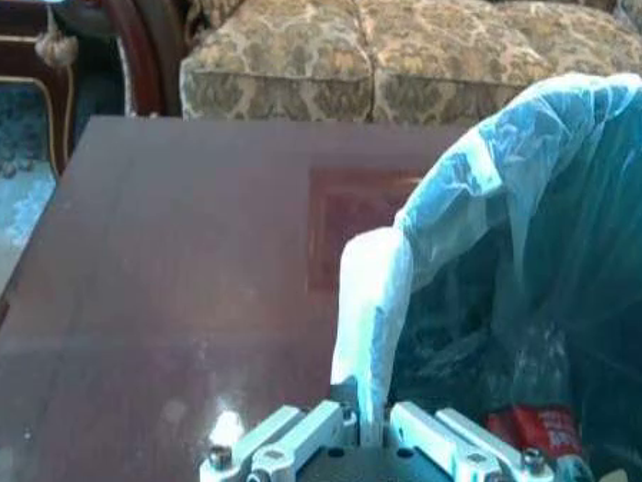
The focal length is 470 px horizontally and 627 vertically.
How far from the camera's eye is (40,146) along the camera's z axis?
64.44 inches

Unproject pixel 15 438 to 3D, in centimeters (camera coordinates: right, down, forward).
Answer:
(-30.3, 14.7, 46.8)

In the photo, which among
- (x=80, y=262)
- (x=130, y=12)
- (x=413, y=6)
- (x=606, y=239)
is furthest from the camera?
(x=413, y=6)

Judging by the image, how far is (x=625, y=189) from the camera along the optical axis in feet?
0.877

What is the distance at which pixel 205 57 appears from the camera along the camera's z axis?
4.006 feet

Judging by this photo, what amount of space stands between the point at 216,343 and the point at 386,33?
3.416ft

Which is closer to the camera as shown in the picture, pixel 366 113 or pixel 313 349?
pixel 313 349

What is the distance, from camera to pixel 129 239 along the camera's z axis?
67.9 cm

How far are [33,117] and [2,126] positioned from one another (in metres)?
0.102

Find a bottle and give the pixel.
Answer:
[544, 432]

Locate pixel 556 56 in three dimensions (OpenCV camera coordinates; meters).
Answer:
(0.720, -0.421, 1.381)

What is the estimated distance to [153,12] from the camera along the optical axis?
118.9 cm

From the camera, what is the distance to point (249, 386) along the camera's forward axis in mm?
511

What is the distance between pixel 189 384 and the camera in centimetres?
51.2

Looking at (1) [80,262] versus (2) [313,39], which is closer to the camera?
(1) [80,262]

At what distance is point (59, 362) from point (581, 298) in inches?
20.89

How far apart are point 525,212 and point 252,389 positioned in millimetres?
342

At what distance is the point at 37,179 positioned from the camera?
5.027 ft
